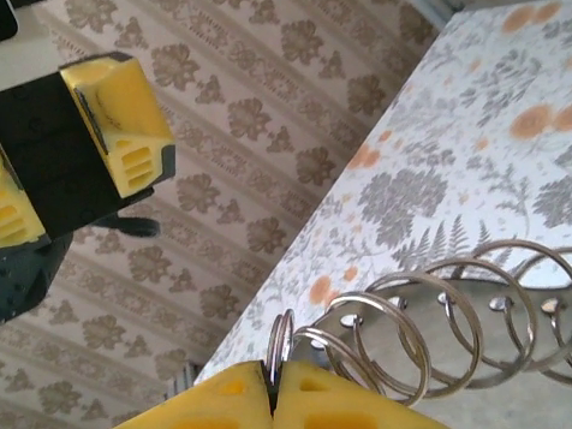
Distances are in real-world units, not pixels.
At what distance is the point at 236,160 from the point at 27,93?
54.8 centimetres

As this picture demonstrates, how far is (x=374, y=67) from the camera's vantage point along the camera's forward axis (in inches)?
29.87

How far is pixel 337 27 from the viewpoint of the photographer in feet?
2.369

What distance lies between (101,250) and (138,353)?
198 mm

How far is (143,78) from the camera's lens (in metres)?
0.165

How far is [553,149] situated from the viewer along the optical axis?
0.423 m

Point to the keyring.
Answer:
(454, 322)

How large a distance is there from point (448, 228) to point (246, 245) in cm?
38.9

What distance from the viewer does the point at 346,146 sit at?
0.786 meters

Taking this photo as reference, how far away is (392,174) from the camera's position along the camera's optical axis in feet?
2.007

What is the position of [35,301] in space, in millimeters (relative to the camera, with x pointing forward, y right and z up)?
(289, -158, -55)

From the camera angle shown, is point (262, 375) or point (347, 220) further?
point (347, 220)

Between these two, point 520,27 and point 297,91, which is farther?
point 297,91

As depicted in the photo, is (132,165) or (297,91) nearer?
(132,165)

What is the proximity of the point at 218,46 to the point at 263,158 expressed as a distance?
0.183 metres

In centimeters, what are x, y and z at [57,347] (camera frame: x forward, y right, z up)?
(75.1, -37.5, -21.8)

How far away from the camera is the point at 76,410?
793mm

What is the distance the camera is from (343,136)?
779 mm
